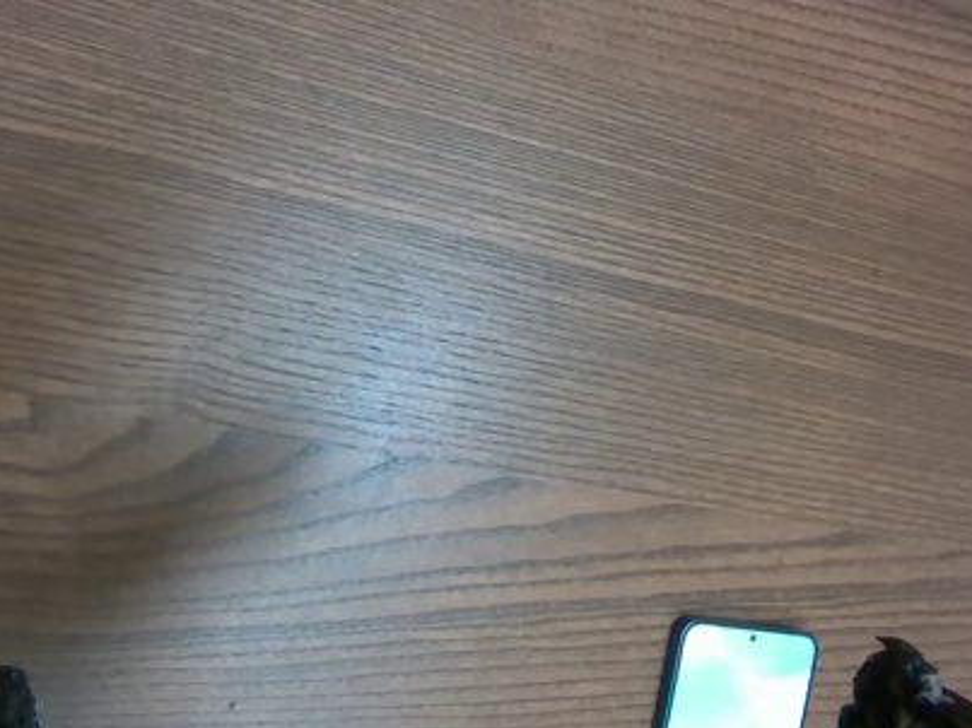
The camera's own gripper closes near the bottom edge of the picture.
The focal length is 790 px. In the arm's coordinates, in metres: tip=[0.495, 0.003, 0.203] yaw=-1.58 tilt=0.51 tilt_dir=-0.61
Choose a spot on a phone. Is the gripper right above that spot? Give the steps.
Phone: pixel (739, 673)
Where the gripper would land: (250, 503)
Error right in the picture ≈ 0.216 m
Error up in the picture ≈ -0.082 m
Picture right, in the arm's axes = (cos(yaw), sin(yaw)) = (cos(-1.58), sin(-1.58)) = (-0.009, -1.000)
Picture up, in the arm's axes = (-sin(yaw), cos(yaw)) = (1.000, -0.009)
Move = error right × picture right + error up × picture up = 0.216 × (-0.009, -1.000) + (-0.082) × (1.000, -0.009) = (-0.084, -0.215) m
Target = tip + move = (0.495, 0.003) + (-0.084, -0.215) = (0.411, -0.212) m
Length of the move = √((-0.084)² + (-0.215)²) = 0.231 m
Lined up (within 0.02 m)? 0.231 ≥ 0.02, so no
